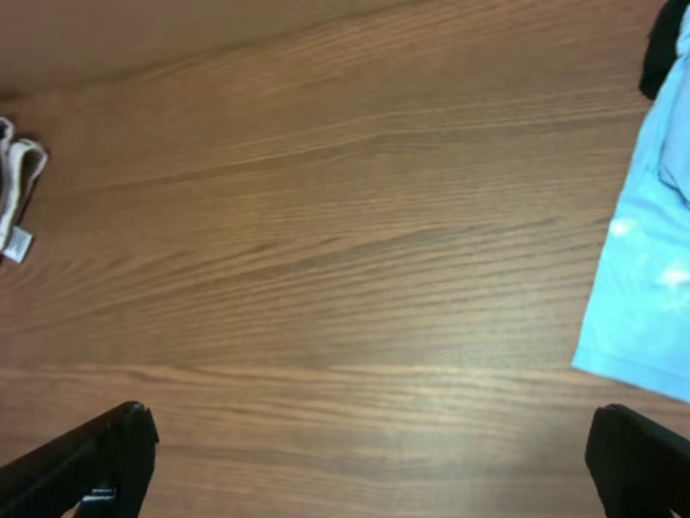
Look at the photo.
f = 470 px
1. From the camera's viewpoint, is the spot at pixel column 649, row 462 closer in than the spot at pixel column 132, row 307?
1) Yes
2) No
1
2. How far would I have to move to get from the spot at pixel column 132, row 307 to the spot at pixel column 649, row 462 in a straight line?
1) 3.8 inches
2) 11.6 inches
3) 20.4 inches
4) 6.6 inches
3
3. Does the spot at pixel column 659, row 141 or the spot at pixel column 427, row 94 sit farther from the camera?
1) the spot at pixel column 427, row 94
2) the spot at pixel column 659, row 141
1
